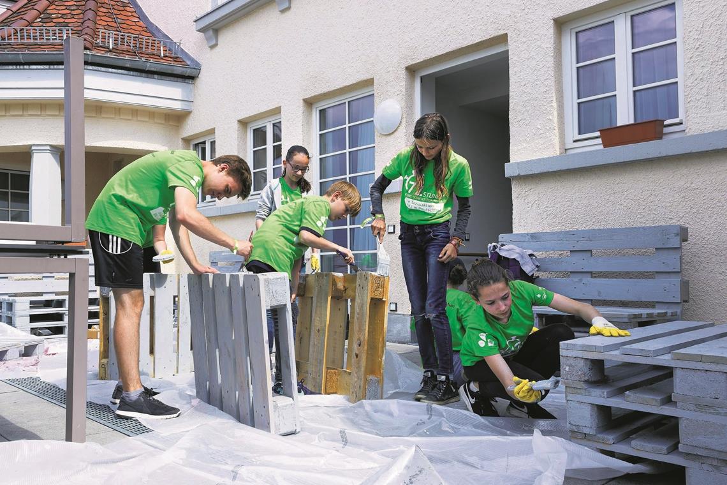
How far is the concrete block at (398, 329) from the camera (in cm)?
642.2
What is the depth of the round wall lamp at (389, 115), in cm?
652.0
